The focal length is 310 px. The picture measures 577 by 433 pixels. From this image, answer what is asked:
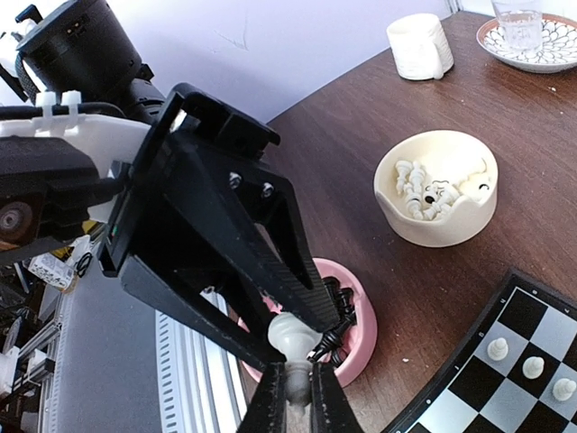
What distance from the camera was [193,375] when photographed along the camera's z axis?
12.28 inches

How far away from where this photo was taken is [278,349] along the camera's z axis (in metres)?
0.10

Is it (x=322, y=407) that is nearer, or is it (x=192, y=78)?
(x=322, y=407)

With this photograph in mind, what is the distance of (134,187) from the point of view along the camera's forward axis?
0.12m

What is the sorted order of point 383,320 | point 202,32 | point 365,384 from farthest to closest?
point 202,32 > point 383,320 > point 365,384

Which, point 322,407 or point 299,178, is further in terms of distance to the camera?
point 299,178

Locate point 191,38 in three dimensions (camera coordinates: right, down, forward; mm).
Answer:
(-198, -342, 506)

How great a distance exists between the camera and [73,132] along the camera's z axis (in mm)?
85

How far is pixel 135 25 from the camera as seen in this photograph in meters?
0.46

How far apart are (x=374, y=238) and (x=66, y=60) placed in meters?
0.30

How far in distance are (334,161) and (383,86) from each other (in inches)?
7.30

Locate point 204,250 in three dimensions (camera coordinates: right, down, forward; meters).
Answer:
(-0.042, 0.017, 0.142)

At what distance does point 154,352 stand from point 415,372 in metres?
0.34

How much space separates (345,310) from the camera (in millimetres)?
257

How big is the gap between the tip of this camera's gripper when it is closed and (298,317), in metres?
0.02

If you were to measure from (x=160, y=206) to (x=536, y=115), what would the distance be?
1.366ft

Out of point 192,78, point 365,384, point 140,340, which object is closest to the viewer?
point 365,384

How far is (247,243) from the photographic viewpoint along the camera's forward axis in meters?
0.10

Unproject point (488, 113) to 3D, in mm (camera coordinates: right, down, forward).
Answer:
(256, -133, 331)

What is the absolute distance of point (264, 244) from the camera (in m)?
0.10

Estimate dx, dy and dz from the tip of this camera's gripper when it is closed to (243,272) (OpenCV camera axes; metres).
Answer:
(-0.018, -0.035, 0.006)

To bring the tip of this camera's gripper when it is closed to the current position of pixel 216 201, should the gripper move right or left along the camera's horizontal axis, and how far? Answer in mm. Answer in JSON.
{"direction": "left", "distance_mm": 27}

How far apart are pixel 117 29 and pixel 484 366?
31.6cm

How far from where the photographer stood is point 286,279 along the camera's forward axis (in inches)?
3.89

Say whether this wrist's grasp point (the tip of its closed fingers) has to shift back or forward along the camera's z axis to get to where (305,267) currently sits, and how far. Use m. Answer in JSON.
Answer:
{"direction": "forward", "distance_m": 0.024}

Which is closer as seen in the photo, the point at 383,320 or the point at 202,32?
the point at 383,320
